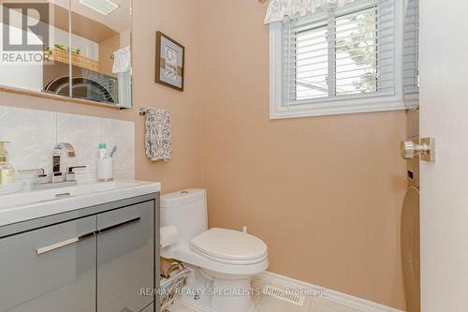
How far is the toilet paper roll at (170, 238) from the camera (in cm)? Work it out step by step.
Endpoints: (168, 225), (168, 246)
Actual size ≈ 12.8 cm
Apparent size = 246 − 225 = 21 px
Focal length ≈ 230 px
Depth = focal length × actual size ÷ apparent size = 230 × 12.8 ÷ 21 = 140.2 cm
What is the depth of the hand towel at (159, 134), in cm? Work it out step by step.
Endpoints: (156, 107), (157, 161)
Actual size ≈ 36.8 cm
Apparent size = √((157 − 156)² + (161 − 107)²) = 54 px
Depth = focal length × actual size ÷ apparent size = 230 × 36.8 ÷ 54 = 156.7 cm
